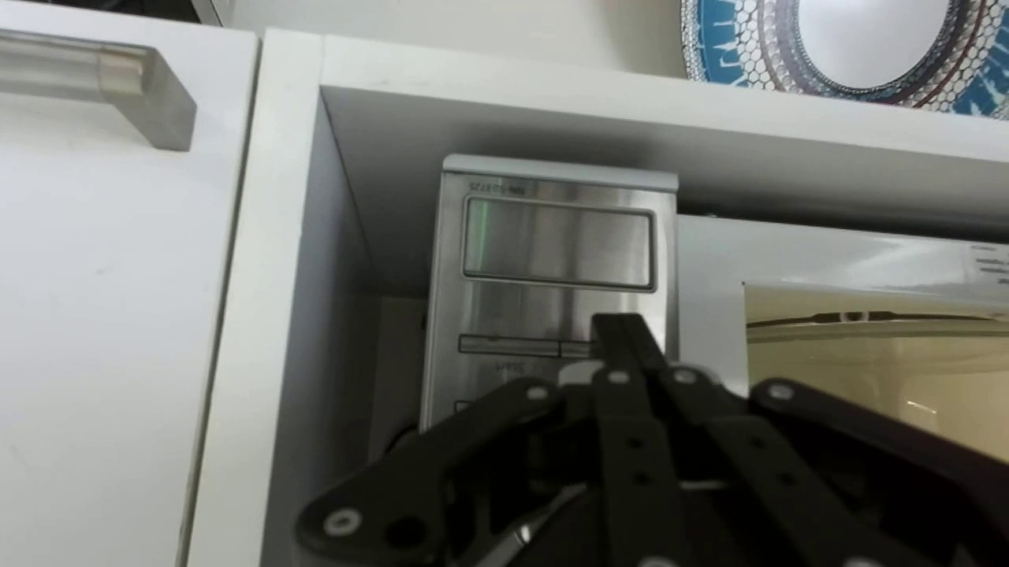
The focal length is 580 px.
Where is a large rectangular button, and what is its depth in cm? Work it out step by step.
Pixel: (478, 345)
Endpoints: (458, 343), (559, 348)
Size in the image = √((559 − 458)² + (348 − 343)²) = 101 px
Actual size ≈ 3.4 cm
Depth = focal length × actual size ÷ size in the image = 580 × 3.4 ÷ 101 = 19.5 cm
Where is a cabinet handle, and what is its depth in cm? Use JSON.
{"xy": [61, 68], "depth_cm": 14.6}
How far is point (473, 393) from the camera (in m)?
0.19
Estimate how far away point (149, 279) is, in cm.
17.1
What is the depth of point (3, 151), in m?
0.17
